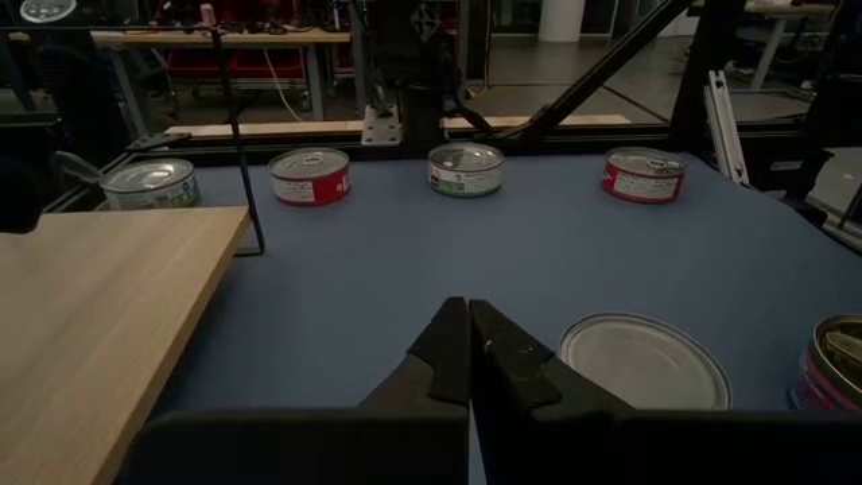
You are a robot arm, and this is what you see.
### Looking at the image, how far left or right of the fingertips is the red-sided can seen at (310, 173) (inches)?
Left: 5.4 inches

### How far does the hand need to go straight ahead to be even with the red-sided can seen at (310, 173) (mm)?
348 millimeters

